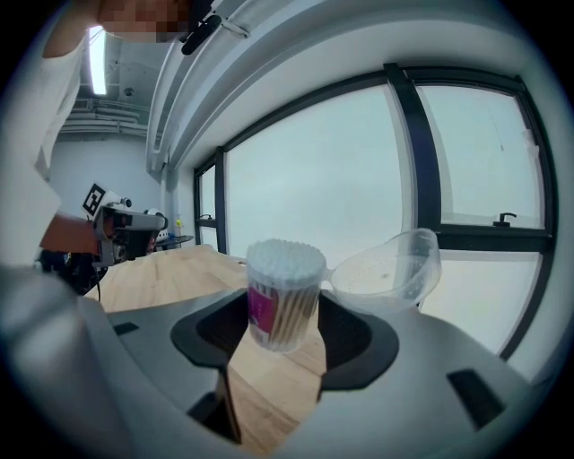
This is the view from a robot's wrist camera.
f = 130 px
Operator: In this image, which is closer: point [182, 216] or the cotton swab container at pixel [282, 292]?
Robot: The cotton swab container at pixel [282, 292]
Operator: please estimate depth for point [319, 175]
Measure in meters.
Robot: Approx. 0.774 meters
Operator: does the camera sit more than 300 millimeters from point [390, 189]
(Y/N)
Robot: Y
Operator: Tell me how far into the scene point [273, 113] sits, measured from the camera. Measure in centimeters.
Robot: Approx. 86.4 centimeters
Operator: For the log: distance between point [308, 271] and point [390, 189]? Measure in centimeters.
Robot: Approx. 71.5 centimeters
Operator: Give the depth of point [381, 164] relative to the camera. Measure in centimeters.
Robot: Approx. 55.9 centimeters
